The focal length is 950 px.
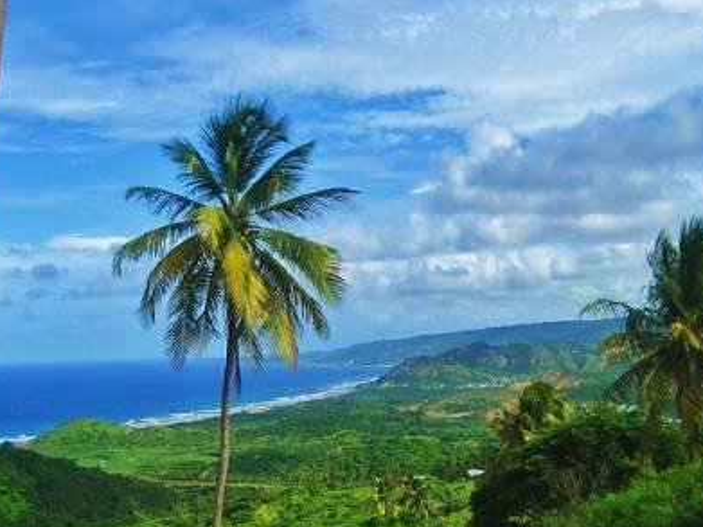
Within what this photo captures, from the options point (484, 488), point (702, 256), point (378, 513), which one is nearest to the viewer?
point (702, 256)

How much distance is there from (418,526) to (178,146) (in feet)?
156

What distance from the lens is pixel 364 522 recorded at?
217 feet

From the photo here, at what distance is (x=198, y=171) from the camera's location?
59.9 ft

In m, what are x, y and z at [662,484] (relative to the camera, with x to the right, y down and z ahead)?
(5.00, 3.56, 15.07)

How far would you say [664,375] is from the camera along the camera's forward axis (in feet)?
83.4

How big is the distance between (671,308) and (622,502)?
11497 millimetres

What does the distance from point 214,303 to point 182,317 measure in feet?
2.26

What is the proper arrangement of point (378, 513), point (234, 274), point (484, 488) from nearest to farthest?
point (234, 274) → point (484, 488) → point (378, 513)

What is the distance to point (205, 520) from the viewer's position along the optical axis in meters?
67.1

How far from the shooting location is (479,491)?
1233 inches

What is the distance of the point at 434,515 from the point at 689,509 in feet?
177

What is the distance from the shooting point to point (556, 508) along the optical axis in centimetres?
2650

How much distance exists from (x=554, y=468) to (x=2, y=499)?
72.0 ft

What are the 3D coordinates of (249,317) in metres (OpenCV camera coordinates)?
(-1.85, 0.98, 17.29)

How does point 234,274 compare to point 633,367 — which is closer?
point 234,274

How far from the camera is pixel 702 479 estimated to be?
13.7 metres

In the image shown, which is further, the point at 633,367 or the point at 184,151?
the point at 633,367

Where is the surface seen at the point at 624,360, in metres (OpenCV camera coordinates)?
(7.54, 2.68, 25.99)

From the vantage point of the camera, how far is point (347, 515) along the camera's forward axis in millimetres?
73237

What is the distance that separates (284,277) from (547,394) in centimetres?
2740

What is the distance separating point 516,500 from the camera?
2889 cm

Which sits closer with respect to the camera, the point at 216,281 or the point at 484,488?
the point at 216,281
